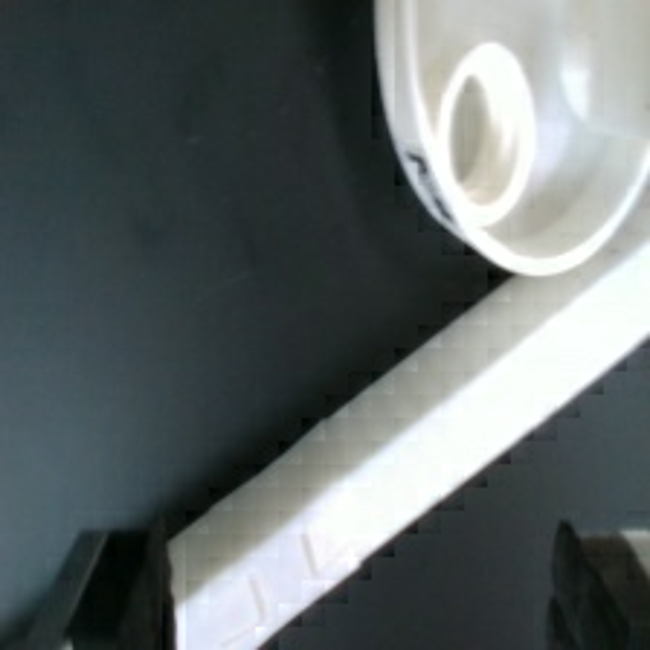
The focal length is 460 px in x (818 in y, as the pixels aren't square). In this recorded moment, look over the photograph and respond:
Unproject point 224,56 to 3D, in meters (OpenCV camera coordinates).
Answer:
(-0.036, -0.051, 0.159)

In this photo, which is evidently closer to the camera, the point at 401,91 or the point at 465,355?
the point at 401,91

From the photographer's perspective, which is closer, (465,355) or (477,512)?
(465,355)

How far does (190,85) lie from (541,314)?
0.131 m

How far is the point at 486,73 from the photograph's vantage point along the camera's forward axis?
152 mm

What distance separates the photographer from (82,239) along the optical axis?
0.161 meters

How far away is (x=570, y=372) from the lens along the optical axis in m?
0.163

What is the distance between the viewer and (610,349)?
164 millimetres

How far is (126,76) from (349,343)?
0.096 meters

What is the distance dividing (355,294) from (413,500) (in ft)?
0.162

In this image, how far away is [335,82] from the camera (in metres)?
0.166

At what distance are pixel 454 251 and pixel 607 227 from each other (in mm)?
52

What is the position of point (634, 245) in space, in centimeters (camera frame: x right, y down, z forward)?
(10.7, -1.5, 16.2)

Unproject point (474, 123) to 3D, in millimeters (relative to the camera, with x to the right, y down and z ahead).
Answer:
(53, -40, 167)

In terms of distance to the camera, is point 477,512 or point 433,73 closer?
point 433,73

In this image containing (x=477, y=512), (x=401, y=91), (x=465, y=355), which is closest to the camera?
(x=401, y=91)

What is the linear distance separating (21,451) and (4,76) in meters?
0.075

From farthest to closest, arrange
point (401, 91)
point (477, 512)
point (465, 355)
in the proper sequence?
point (477, 512)
point (465, 355)
point (401, 91)

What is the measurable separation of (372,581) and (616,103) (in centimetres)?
13.8

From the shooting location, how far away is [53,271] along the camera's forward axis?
161 millimetres

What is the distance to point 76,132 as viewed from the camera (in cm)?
15.5

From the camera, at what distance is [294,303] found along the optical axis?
0.177 m

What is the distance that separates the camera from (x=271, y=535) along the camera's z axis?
0.158 m
